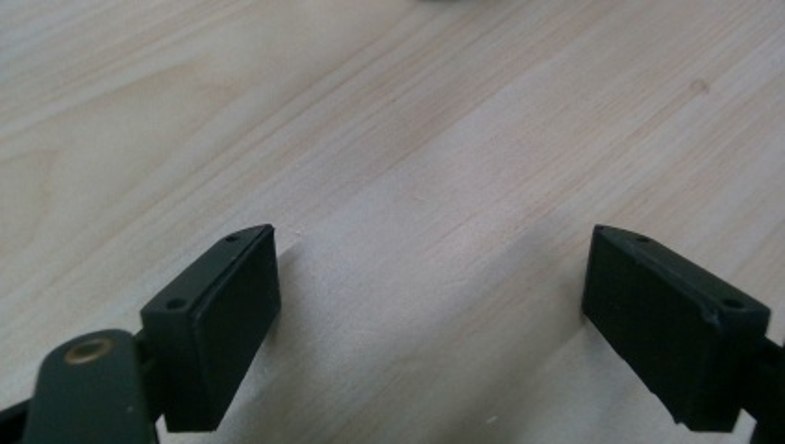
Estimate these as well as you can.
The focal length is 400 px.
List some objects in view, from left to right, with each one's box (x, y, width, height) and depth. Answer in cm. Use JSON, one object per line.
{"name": "dark object", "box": [0, 226, 280, 218], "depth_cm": 6.7}
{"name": "dark object", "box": [583, 226, 202, 216], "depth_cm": 6.9}

